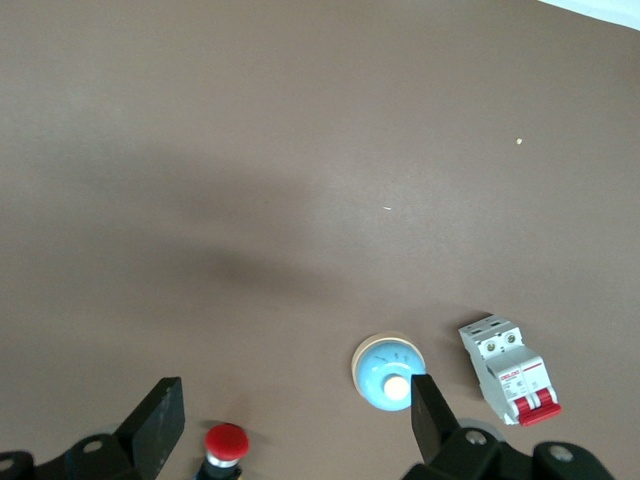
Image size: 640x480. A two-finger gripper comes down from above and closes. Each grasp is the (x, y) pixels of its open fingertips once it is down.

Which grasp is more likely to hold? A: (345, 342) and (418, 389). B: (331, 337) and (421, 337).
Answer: A

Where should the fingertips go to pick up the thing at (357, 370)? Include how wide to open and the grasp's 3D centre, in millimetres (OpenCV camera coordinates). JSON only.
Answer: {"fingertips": [[342, 384], [430, 345]], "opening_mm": 84, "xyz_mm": [56, 108, 337]}

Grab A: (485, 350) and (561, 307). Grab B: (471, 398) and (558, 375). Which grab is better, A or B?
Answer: B

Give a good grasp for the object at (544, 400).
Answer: [[477, 401], [542, 342]]

